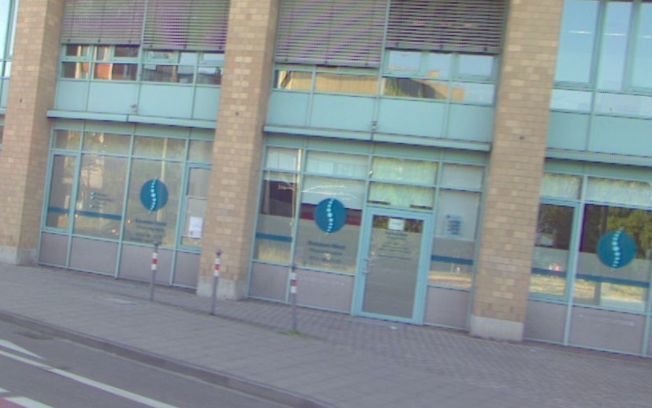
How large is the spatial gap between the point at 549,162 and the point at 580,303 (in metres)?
2.69

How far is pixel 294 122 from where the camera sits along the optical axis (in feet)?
57.0

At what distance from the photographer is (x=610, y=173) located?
54.8 feet

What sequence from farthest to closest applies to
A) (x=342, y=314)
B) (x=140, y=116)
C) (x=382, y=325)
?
1. (x=140, y=116)
2. (x=342, y=314)
3. (x=382, y=325)

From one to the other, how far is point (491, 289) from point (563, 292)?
162cm

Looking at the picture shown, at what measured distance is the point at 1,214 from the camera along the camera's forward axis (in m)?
18.1

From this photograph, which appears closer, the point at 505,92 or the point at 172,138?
the point at 505,92

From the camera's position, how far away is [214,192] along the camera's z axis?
55.0ft

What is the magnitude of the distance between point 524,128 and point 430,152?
6.01 feet

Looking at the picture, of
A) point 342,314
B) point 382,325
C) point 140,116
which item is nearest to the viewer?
point 382,325

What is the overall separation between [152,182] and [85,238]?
2132mm

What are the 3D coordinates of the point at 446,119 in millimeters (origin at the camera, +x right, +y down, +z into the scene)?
(2339, -1630, 16922)

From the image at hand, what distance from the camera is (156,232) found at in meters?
17.7

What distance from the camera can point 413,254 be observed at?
55.5 ft

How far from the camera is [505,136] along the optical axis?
52.8ft

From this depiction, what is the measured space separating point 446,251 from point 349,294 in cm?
208

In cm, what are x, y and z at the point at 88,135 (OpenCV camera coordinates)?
(-574, -162, 1882)

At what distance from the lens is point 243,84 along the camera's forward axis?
16.8 meters

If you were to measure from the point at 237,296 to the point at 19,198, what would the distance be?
587 centimetres

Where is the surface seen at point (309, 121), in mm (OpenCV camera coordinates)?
(-395, -1680, 17311)

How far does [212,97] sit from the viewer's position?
698 inches

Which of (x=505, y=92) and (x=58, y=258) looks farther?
(x=58, y=258)

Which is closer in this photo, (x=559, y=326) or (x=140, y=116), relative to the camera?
(x=559, y=326)
